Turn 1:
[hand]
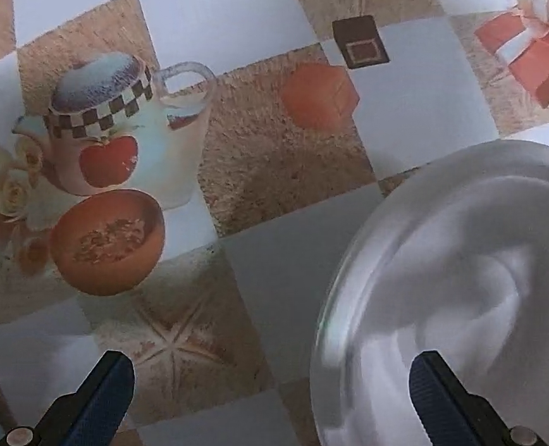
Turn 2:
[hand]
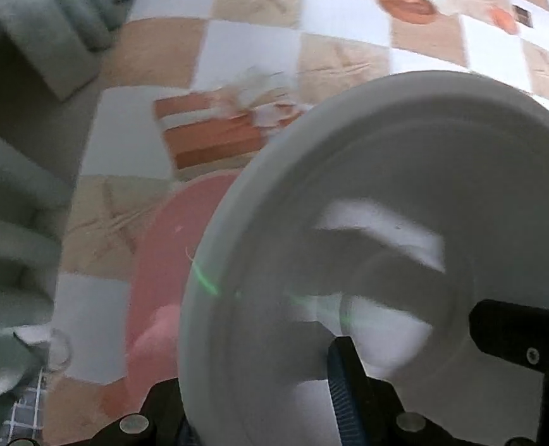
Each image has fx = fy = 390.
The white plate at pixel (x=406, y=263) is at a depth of 144 millimeters.
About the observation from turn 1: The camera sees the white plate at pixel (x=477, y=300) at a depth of 144 millimeters.
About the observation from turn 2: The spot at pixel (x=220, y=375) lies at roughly 89 millimeters from the camera.
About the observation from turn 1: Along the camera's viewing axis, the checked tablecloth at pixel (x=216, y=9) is 153 millimeters out.
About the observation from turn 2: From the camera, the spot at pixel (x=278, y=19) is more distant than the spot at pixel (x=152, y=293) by 43 millimeters.
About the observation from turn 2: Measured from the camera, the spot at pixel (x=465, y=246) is 142 millimeters away.
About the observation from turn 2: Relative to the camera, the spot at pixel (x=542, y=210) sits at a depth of 118 millimeters.
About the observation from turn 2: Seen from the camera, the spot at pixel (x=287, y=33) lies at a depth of 227 millimeters.
